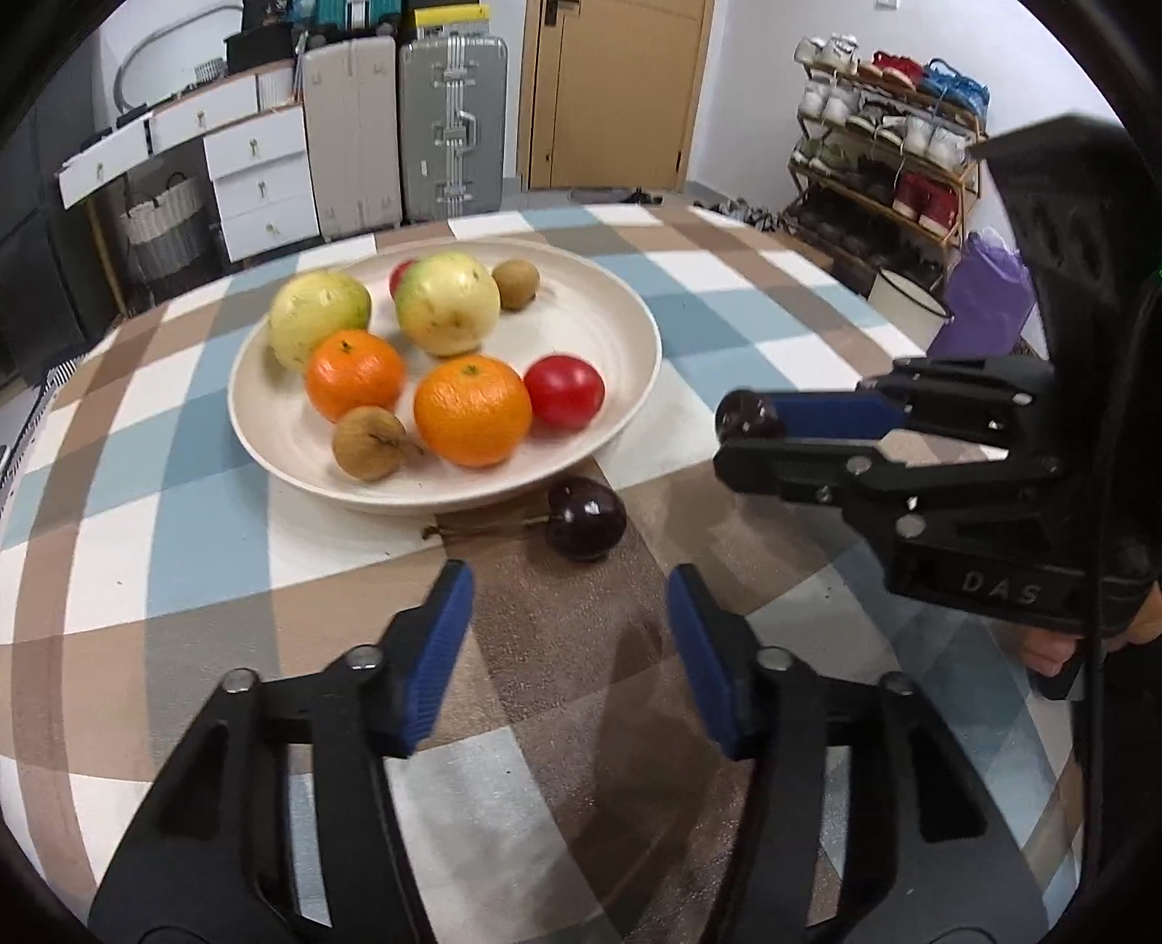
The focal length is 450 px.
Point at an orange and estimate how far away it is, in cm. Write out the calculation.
Location: (473, 407)
Endpoints: (420, 434), (526, 389)
Apparent span = sqrt((526 - 420)^2 + (434 - 389)^2) = 115 px
Actual span: about 4.7 cm
Distance = focal length * actual span / apparent span = 450 * 4.7 / 115 = 18.4 cm
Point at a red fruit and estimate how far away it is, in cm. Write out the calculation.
Location: (566, 391)
Endpoints: (526, 372), (599, 409)
Apparent span = sqrt((599 - 526)^2 + (409 - 372)^2) = 82 px
Actual span: about 3.6 cm
Distance = focal length * actual span / apparent span = 450 * 3.6 / 82 = 19.8 cm
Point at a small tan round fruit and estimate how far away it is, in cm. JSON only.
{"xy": [518, 279], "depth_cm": 26.0}
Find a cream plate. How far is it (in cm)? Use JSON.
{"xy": [587, 313], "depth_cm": 26.8}
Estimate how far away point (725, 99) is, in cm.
178.4
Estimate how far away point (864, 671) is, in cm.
14.2
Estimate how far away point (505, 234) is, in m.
0.359
